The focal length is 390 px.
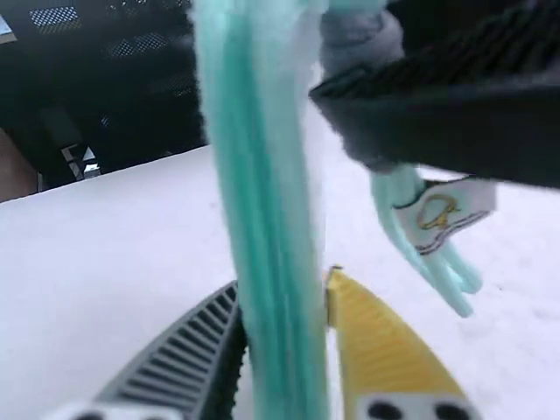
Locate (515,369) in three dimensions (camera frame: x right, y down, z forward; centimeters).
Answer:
(13.5, 9.0, 22.6)

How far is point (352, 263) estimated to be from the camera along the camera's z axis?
304mm

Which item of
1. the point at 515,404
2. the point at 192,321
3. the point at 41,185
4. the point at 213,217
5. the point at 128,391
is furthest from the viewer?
the point at 41,185

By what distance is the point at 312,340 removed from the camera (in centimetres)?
11.6

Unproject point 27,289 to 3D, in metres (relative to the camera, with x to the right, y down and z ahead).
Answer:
(-0.204, 0.062, 0.322)

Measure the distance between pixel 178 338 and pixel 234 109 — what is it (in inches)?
2.36

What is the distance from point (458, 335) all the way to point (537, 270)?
0.086 meters

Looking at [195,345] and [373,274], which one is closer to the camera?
[195,345]

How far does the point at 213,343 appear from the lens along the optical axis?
0.102 m

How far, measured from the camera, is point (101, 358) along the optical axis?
0.863 ft

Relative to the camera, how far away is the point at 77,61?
19.62 inches

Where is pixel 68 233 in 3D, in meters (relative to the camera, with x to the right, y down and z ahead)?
(-0.199, 0.020, 0.375)

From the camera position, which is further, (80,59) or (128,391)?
(80,59)

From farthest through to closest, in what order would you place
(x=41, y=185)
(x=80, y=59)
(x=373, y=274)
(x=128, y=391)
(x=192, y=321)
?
1. (x=41, y=185)
2. (x=80, y=59)
3. (x=373, y=274)
4. (x=192, y=321)
5. (x=128, y=391)

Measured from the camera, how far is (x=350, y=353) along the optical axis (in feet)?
0.331

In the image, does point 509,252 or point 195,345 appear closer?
point 195,345

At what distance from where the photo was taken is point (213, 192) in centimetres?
40.2

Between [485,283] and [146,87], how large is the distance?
0.497 metres

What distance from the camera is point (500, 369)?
0.227 metres

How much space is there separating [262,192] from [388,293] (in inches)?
8.04

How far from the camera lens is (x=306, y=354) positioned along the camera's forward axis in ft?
0.379

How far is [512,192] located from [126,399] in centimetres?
36.2
